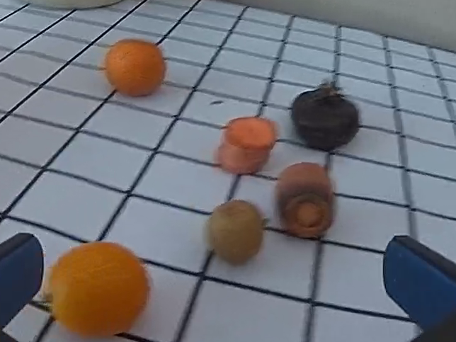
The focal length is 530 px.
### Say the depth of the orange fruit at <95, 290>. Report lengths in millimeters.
The orange fruit at <95, 290> sits about 167 mm away.

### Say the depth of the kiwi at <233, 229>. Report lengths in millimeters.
The kiwi at <233, 229> sits about 209 mm away.

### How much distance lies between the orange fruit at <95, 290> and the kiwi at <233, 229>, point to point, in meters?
approx 0.065 m

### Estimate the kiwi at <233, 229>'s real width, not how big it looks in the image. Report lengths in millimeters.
The kiwi at <233, 229>: about 24 mm.

